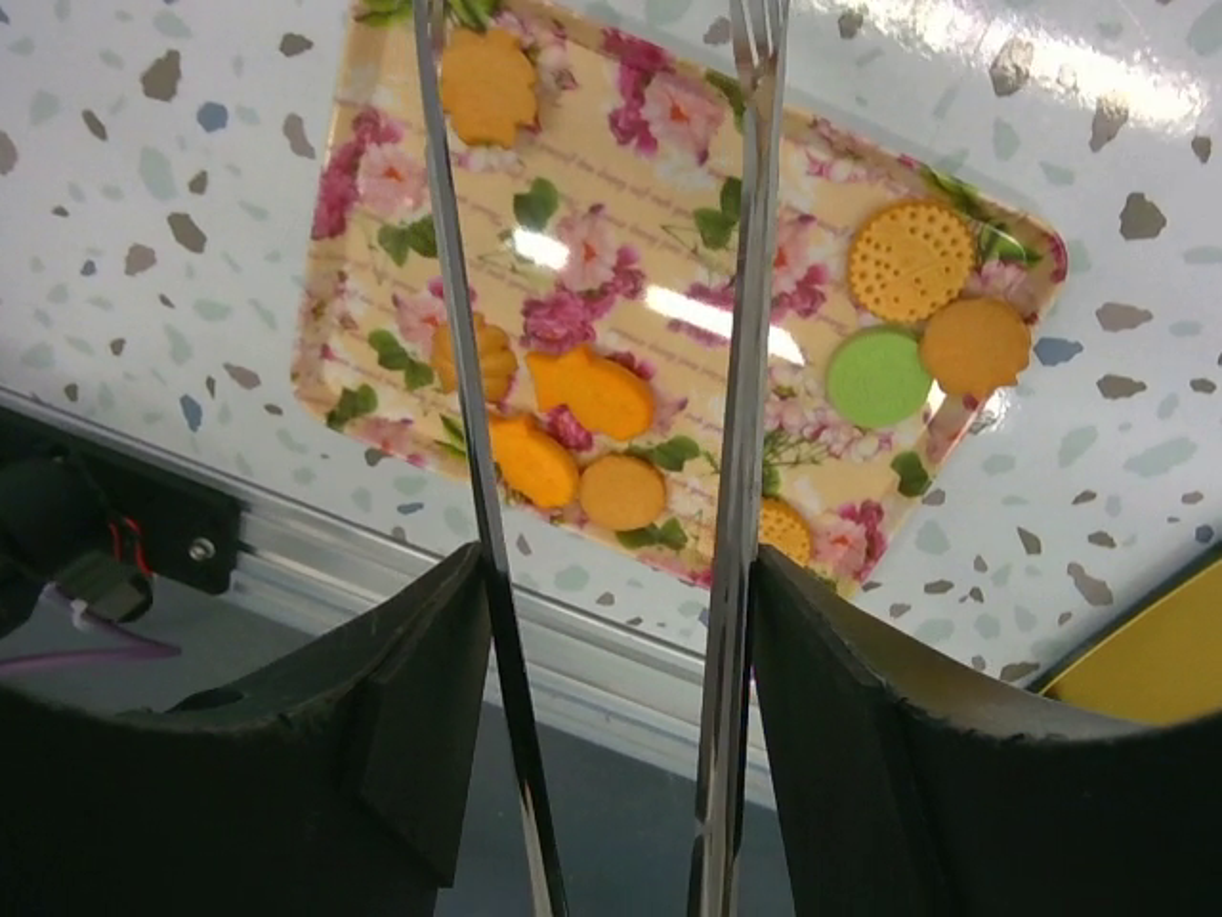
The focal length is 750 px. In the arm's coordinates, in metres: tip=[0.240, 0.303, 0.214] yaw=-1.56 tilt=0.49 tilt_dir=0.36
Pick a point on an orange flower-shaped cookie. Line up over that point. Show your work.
Orange flower-shaped cookie: pixel (489, 77)
Going straight down, the gripper lands at: (705, 326)
Offset right in the image ≈ -0.086 m
Offset up in the image ≈ 0.097 m
Image right, in the arm's axes = (cos(yaw), sin(yaw)) = (cos(-1.56), sin(-1.56)) = (0.011, -1.000)
Image up, in the arm's axes = (-sin(yaw), cos(yaw)) = (1.000, 0.011)
Move = offset right × image right + offset up × image up = -0.086 × (0.011, -1.000) + 0.097 × (1.000, 0.011) = (0.096, 0.087) m
Goal = tip + move = (0.240, 0.303) + (0.096, 0.087) = (0.336, 0.390) m
Length of the move = √(0.096² + 0.087²) = 0.130 m
Lined up before the move (within 0.02 m)? 0.130 ≥ 0.02, so no
